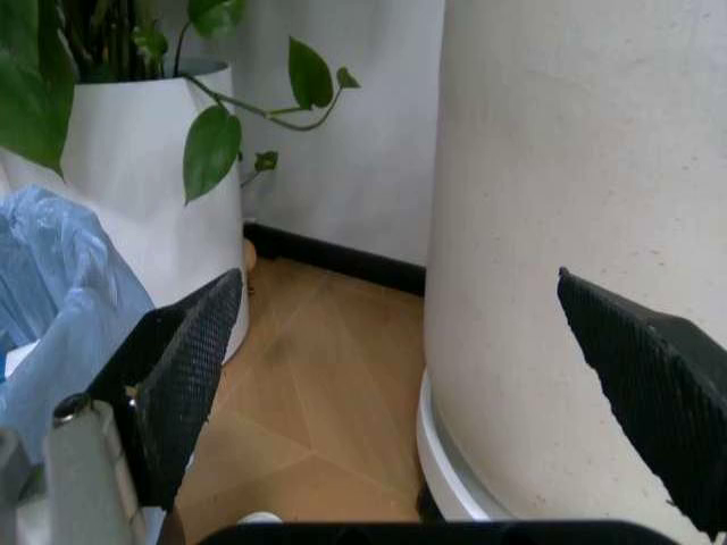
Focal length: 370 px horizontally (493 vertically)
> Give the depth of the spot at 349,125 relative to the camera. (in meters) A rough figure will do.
~0.88 m
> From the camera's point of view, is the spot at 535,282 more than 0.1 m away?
Yes
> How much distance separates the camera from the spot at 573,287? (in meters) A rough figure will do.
~0.11 m
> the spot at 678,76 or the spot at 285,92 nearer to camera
The spot at 678,76
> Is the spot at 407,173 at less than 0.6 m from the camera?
No
